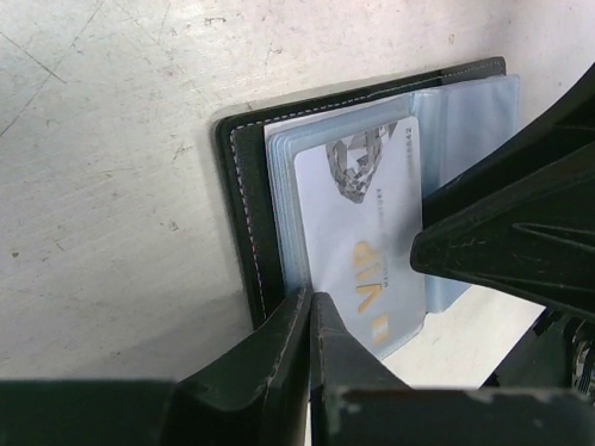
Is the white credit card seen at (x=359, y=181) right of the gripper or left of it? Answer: right
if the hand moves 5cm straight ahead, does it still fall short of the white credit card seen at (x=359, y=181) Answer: no
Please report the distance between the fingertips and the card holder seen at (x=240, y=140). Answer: approx. 5.4cm
